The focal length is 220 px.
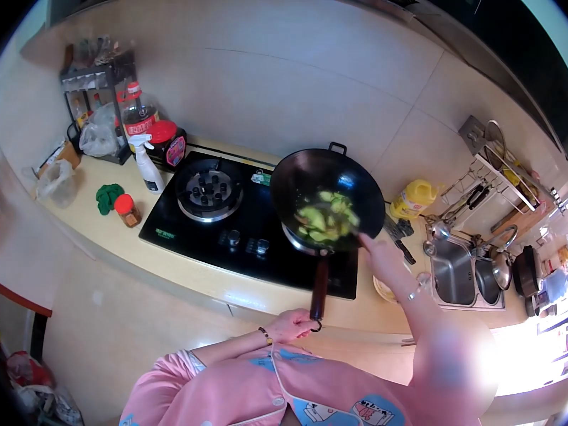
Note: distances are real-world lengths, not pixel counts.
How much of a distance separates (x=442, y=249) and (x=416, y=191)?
2.152ft

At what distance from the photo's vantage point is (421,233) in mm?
864

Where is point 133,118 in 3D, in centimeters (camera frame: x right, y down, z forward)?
(-55.2, -34.4, 60.5)

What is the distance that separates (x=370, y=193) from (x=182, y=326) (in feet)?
3.695

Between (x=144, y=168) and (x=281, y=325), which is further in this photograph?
(x=144, y=168)

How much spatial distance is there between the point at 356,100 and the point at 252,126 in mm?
414

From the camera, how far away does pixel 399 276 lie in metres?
0.365

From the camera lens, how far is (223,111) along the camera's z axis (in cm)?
78.0

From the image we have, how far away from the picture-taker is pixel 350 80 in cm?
54.8

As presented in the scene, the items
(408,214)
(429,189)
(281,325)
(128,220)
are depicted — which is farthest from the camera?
(408,214)

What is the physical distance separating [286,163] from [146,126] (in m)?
0.557

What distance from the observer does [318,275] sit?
490 millimetres

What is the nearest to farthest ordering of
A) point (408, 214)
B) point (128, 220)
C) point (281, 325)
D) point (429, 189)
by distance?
1. point (281, 325)
2. point (128, 220)
3. point (429, 189)
4. point (408, 214)

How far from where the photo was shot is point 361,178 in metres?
0.688

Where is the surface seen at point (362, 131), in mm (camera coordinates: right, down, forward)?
(268, -282, 681)

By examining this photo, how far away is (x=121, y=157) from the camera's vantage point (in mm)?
741

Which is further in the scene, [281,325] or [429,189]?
[429,189]

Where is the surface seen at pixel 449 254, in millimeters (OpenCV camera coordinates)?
(994, 252, 1027)

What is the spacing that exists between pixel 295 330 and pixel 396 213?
702 mm

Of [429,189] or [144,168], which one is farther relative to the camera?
[429,189]

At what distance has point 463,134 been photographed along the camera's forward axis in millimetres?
514

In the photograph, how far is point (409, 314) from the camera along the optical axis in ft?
1.103

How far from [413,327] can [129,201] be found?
0.839 metres
